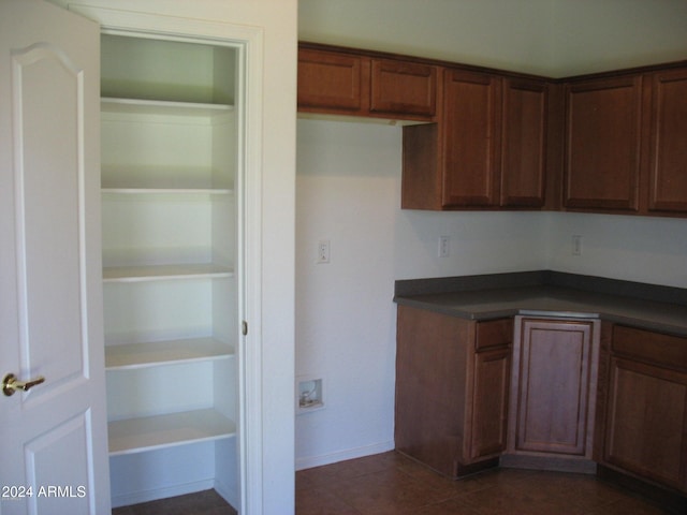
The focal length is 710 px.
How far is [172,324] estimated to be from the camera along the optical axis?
3.09 m

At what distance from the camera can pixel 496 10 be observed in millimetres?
3852

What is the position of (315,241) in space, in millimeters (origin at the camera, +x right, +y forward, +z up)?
(-138, 3424, 75)

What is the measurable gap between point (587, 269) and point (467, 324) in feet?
3.67

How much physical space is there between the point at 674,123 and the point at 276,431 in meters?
2.25

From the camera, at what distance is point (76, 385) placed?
226 cm

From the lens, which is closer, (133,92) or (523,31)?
(133,92)

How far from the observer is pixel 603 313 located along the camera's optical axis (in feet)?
10.7

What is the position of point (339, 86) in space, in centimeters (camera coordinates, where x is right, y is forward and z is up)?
(-2, 304, 74)

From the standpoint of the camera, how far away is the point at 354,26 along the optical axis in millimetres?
3412

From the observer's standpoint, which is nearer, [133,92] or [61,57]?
[61,57]

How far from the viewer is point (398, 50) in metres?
3.55

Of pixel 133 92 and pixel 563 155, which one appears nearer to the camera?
pixel 133 92

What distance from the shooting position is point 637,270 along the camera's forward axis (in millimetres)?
3736

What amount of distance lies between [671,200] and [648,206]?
0.12 meters

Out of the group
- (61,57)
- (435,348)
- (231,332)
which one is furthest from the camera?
(435,348)

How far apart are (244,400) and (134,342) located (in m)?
0.60

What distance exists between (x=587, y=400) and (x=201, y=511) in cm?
185

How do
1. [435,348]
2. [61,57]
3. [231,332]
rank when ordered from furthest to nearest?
[435,348] → [231,332] → [61,57]

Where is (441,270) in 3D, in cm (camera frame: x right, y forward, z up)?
(53, 384, -7)

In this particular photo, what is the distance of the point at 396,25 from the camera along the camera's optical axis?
11.6 ft

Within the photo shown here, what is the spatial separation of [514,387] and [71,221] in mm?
2216

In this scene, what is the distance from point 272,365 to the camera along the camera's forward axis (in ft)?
9.01
